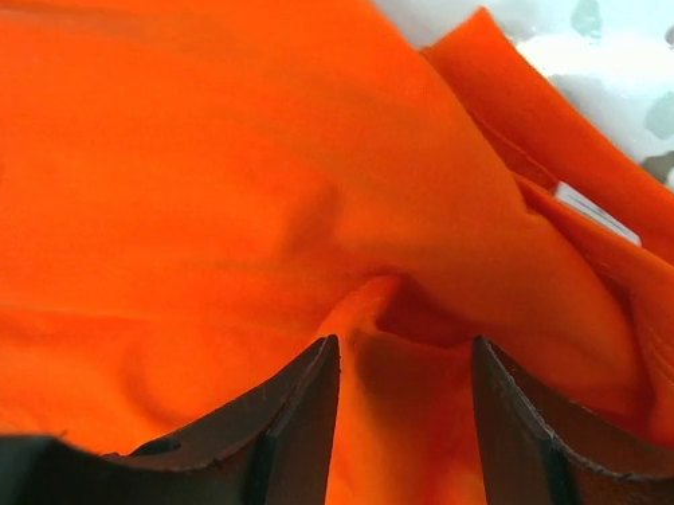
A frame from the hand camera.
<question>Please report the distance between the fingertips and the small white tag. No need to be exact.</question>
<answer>6 centimeters.</answer>
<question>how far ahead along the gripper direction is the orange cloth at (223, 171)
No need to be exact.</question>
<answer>4 centimeters.</answer>
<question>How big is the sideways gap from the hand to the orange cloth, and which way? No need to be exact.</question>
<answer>Left: 5 centimeters.</answer>
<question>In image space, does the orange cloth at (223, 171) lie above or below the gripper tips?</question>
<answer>Above.</answer>
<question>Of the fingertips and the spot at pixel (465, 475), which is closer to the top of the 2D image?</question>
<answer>The fingertips.</answer>
